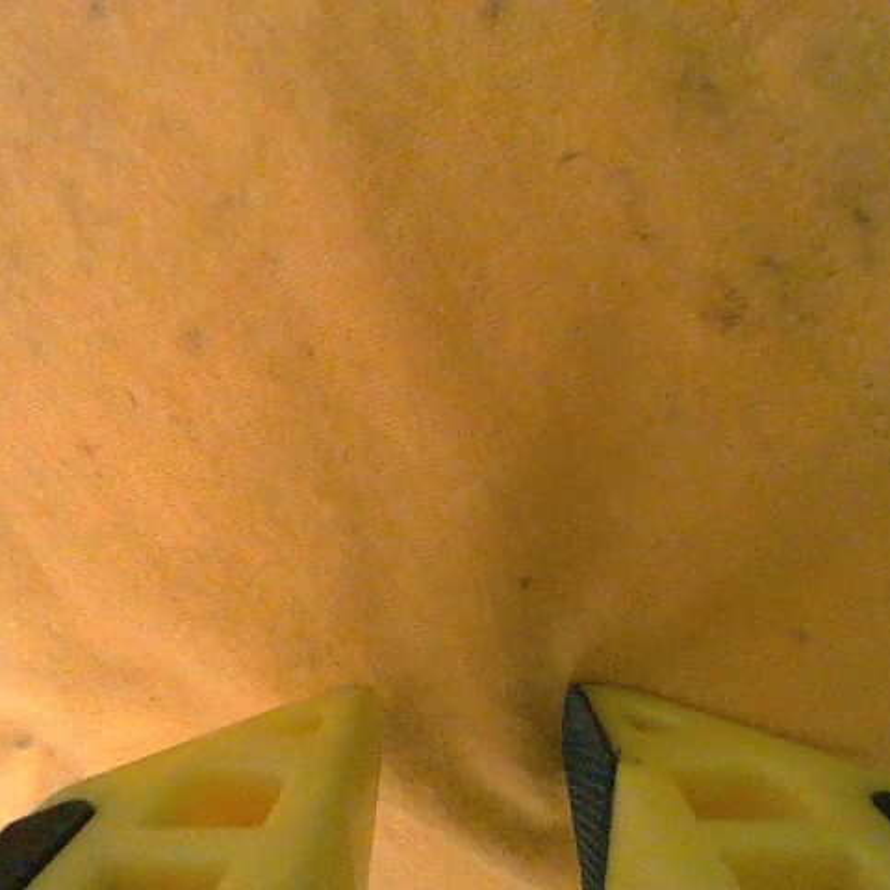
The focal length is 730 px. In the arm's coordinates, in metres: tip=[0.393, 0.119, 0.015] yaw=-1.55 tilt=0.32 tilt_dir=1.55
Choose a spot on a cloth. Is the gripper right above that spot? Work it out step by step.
Cloth: pixel (458, 356)
Going straight down, the gripper lands at: (480, 710)
Gap right in the image ≈ -0.002 m
Gap up in the image ≈ 0.048 m
Image right, in the arm's axes = (cos(yaw), sin(yaw)) = (cos(-1.55), sin(-1.55)) = (0.021, -1.000)
Image up, in the arm's axes = (-sin(yaw), cos(yaw)) = (1.000, 0.021)
Move = gap right * image right + gap up * image up = -0.002 * (0.021, -1.000) + 0.048 * (1.000, 0.021) = (0.048, 0.003) m
Target = tip + move = (0.393, 0.119) + (0.048, 0.003) = (0.441, 0.122) m
Length of the move = sqrt(0.048^2 + 0.003^2) = 0.048 m
Lined up (within 0.02 m)? 0.048 >= 0.02, so no
